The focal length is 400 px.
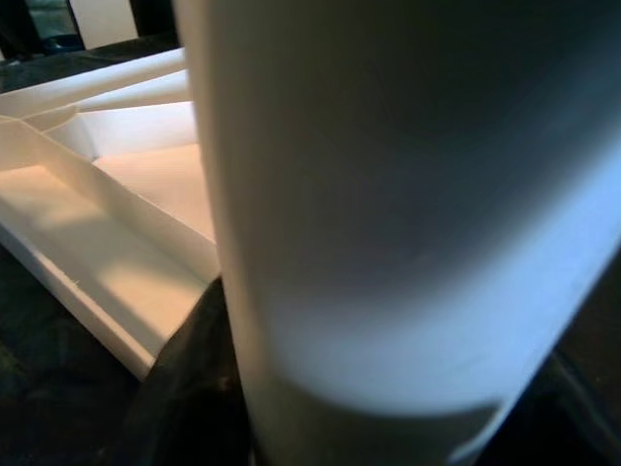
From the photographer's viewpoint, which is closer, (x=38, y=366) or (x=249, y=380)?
(x=249, y=380)

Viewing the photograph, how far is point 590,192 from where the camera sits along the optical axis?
6.1 cm

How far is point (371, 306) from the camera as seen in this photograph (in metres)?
0.055

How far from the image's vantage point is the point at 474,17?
39 mm

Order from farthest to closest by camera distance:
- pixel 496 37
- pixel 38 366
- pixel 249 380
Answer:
pixel 38 366 > pixel 249 380 > pixel 496 37

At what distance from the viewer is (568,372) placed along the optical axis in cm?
6.3

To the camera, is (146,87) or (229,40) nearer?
(229,40)

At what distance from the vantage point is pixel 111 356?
0.509ft

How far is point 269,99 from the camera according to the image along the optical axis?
0.048 m

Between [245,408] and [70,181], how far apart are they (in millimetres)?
221

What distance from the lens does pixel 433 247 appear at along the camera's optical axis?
5.1 cm

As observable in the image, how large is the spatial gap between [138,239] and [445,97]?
0.187m

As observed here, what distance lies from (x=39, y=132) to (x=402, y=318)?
270 millimetres

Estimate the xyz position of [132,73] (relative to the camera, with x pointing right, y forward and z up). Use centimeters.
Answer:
(-14.0, 31.1, 12.5)

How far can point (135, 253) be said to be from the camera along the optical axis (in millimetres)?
193

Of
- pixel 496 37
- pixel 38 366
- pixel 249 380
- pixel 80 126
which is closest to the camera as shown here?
pixel 496 37

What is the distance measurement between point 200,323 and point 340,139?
0.040 metres

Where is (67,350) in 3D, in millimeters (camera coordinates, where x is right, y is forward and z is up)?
(-96, 158, -46)

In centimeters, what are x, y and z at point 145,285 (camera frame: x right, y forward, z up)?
(-7.3, 17.8, -2.3)

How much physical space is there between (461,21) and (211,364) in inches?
2.21

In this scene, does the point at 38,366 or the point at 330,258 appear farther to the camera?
the point at 38,366

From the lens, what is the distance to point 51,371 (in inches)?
5.94
